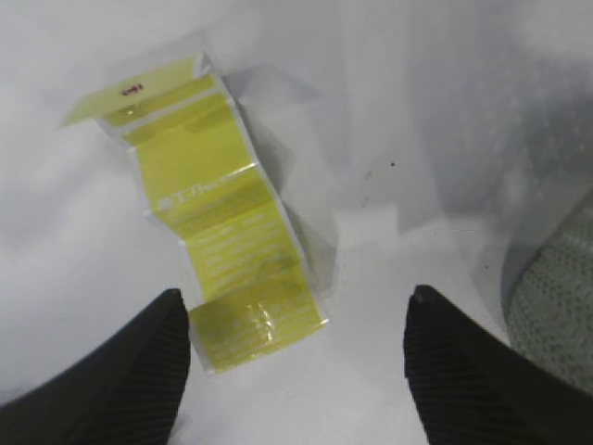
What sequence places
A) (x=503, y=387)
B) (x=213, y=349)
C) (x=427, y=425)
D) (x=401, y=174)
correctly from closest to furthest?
(x=503, y=387) < (x=427, y=425) < (x=213, y=349) < (x=401, y=174)

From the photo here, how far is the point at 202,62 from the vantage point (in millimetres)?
131

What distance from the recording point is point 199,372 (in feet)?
0.535

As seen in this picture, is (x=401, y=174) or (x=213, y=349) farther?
(x=401, y=174)

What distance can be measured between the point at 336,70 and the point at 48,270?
0.372 ft

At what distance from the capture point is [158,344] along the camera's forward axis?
0.313 ft

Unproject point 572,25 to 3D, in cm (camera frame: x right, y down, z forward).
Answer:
(8.6, -5.6, 14.3)

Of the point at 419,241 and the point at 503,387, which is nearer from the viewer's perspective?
the point at 503,387

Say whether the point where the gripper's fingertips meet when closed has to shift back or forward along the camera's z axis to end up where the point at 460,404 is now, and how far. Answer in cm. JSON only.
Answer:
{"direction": "back", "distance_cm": 3.6}

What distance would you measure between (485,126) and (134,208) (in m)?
0.117

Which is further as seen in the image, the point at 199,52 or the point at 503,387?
the point at 199,52

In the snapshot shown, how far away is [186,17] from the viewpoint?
0.444ft

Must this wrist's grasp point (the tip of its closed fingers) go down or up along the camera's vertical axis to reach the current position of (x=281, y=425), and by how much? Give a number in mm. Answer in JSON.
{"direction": "down", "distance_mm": 57}

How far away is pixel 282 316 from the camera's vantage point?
125 mm

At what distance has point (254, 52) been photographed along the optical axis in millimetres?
139

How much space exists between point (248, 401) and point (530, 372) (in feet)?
0.376

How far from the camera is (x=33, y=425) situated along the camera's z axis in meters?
0.063

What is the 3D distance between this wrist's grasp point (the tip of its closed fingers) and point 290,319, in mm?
7

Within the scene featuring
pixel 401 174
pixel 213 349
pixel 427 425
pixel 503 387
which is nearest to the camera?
pixel 503 387

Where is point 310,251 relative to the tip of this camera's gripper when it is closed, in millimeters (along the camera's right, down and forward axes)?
(5, -10, 34)

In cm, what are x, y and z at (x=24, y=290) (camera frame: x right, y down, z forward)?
(-9.0, 2.8, 15.1)

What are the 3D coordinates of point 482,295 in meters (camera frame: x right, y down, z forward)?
(0.066, 0.032, 0.163)

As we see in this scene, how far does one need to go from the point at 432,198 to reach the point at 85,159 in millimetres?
113

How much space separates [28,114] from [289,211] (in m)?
0.085

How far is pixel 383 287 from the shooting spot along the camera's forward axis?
160 millimetres

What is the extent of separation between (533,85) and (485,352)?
0.325ft

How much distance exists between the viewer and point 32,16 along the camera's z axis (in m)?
0.132
